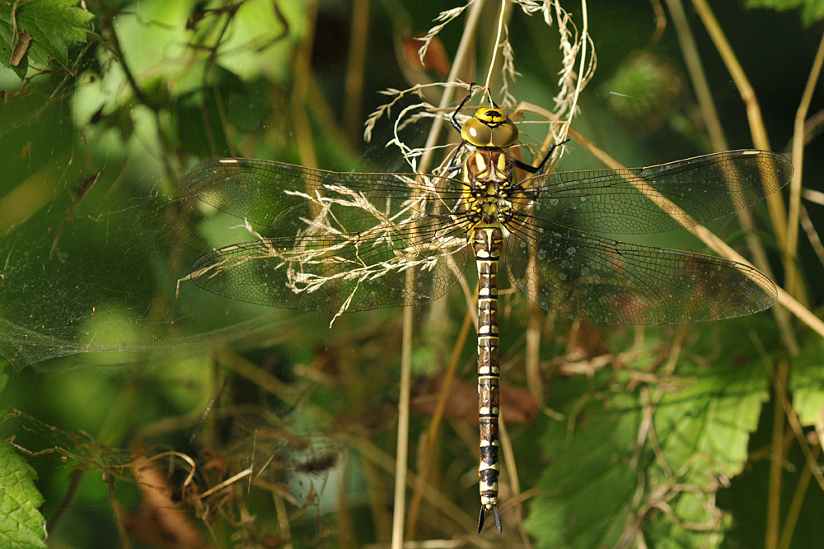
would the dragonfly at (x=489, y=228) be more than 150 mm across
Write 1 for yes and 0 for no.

0

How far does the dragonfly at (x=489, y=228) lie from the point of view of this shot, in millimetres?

117

